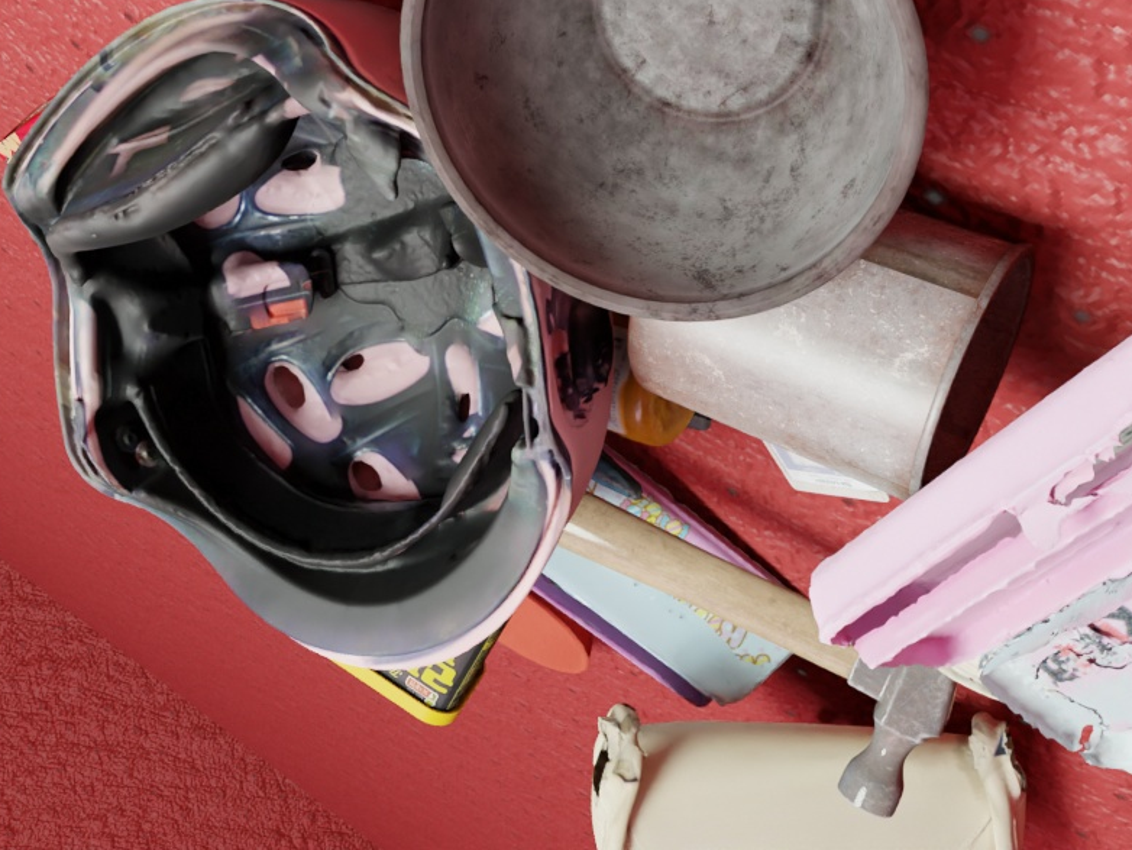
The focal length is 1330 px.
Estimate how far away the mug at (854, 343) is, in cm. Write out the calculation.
Opposite edges: (631, 319), (957, 461)
True span ≈ 12.1 cm
Apparent span = √((957 − 631)² + (461 − 319)²) = 356 px
Distance = focal length × true span / apparent span = 1330 × 12.1 / 356 = 45.2 cm
